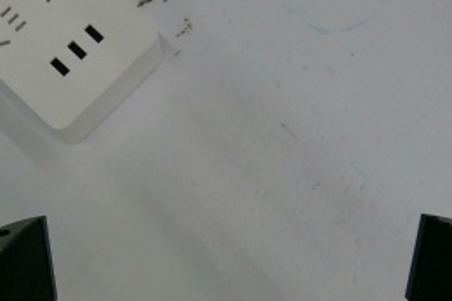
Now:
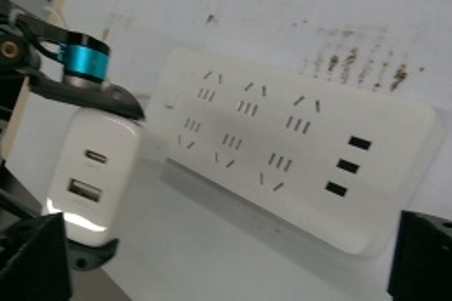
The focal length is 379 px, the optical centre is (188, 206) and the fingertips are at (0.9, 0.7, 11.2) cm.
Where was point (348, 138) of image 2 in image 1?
[86, 25]
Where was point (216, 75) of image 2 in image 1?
out of view
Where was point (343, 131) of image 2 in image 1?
[83, 17]
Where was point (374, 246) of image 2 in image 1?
[78, 129]
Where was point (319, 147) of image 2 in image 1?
[57, 21]
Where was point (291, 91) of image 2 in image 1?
out of view
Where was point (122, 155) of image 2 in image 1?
out of view
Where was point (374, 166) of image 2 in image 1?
[99, 59]
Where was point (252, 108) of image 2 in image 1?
out of view
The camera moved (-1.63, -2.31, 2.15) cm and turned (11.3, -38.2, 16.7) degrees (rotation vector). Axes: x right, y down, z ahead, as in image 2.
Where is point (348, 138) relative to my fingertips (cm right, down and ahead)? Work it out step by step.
Same point in image 1: (86, 25)
Lens distortion: small
Without the rotation = (86, 25) rotated by (-11.3, 38.2, -16.7) degrees = (308, 107)
Shift in x = 308 - 348 = -40 px
Pixels from centre = 308 - 188 = 120 px
Depth = (focal length * move right - pixels from centre * move ahead) / shift = (379 * (-1.63) - 120 * 2.15) / (-40) = (-617.77 - 258) / (-40) = -875.77 / (-40) = 21.9 cm
Right of the camera = (x - centre x) * depth / focal length = (348 - 188) * 21.9 / 379 = 9.2 cm
Down from the camera = (y - centre y) * depth / focal length = (138 - 206) * 21.9 / 379 = -3.9 cm
From the fingertips = (right, down, depth) - fingertips = (9.2, -3.9, 21.9) - (0.9, 0.7, 11.2) = (8.3, -4.6, 10.7) cm
Between the fingers? no
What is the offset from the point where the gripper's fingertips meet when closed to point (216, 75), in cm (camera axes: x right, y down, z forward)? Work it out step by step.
Same point in image 1: out of view, so can't triangulate
Depth by eye: about 28.5 cm
Right of the camera = (x - centre x) * depth / focal length = (216 - 188) * 28.5 / 379 = 2.1 cm
Down from the camera = (y - centre y) * depth / focal length = (75 - 206) * 28.5 / 379 = -9.9 cm
From the fingertips = (right, down, depth) - fingertips = (2.1, -9.9, 28.5) - (0.9, 0.7, 11.2) = (1.2, -10.6, 17.3) cm
Between the fingers? no
